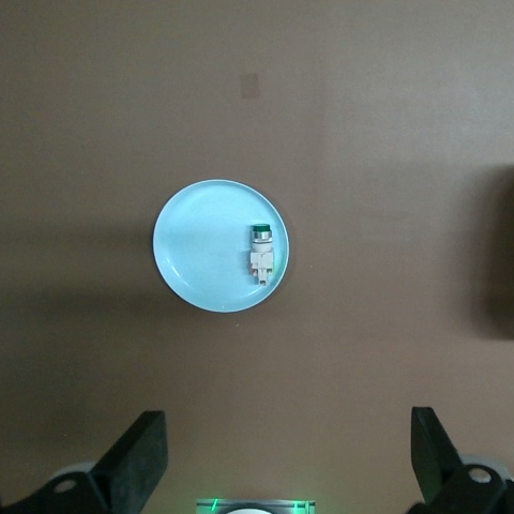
Input: End effector frame, image vertical: up or down toward the light blue plate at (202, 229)?
1. up
2. down
Output: 1. up
Input: Along the gripper's axis, how far is the light blue plate ahead of the jaws?
1. 137.9 cm
2. 41.8 cm
3. 250.3 cm
4. 75.9 cm
Output: 2. 41.8 cm
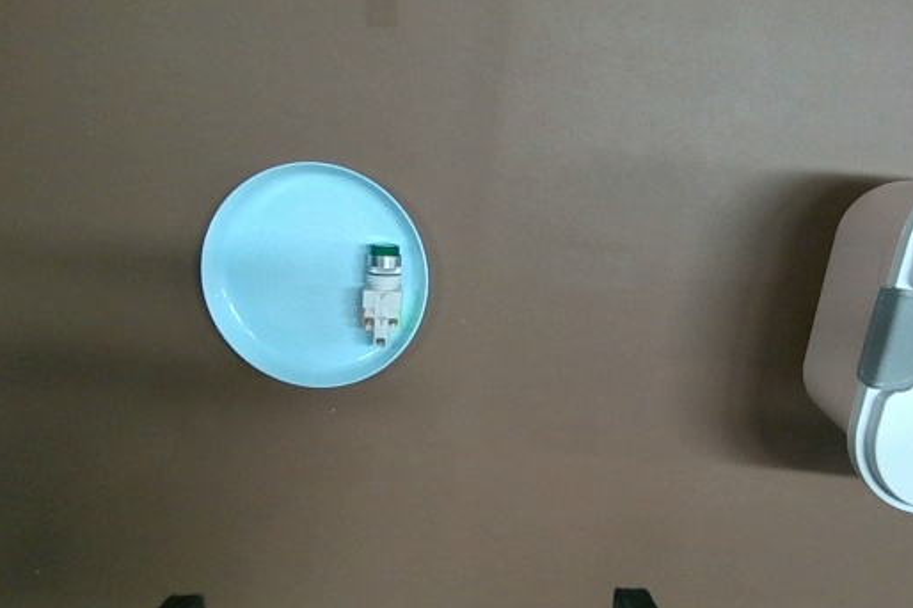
Input: End effector frame, image vertical: up or down toward the light blue plate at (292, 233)?
1. down
2. up
Output: 2. up
Input: Along the gripper's axis, how far is the light blue plate ahead of the jaws?
1. 78.8 cm
2. 150.8 cm
3. 288.7 cm
4. 41.2 cm
Output: 4. 41.2 cm
